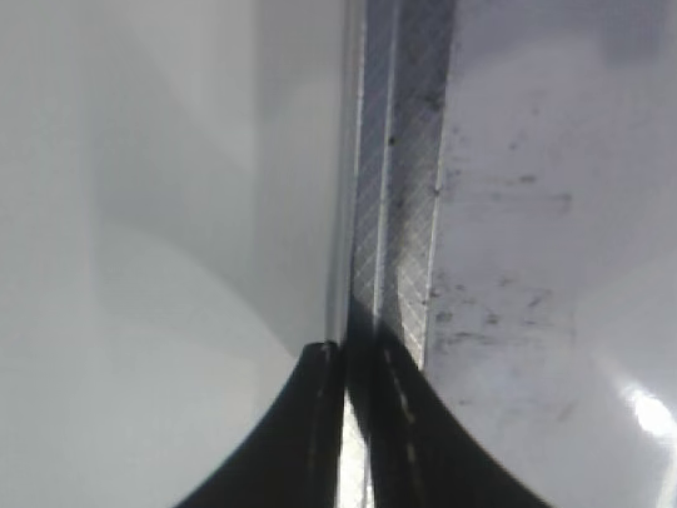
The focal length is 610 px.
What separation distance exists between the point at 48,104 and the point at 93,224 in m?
0.021

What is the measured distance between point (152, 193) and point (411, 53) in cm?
5.0

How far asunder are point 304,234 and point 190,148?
0.026 m

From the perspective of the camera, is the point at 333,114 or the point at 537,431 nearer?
the point at 333,114

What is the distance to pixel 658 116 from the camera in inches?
4.38

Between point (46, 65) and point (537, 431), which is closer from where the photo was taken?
point (46, 65)

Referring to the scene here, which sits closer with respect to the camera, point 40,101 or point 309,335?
point 40,101

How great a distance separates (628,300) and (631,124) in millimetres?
36

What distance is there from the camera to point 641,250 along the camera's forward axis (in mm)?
120

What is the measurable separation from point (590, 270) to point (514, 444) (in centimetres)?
4.0

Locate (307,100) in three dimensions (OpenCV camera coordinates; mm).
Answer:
(-5, -27, 106)

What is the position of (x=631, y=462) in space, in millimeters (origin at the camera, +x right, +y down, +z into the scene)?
(65, 46, 139)

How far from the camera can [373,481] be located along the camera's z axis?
111 mm

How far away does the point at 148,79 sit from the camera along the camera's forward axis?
0.324 feet

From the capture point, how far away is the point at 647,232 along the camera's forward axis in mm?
119

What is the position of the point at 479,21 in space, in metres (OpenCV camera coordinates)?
(0.024, -0.039, 0.102)

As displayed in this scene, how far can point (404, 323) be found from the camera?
0.390 ft

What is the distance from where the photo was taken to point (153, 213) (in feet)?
0.352

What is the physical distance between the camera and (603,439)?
0.444ft

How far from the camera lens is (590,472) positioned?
138 mm

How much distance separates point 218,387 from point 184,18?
0.222 ft
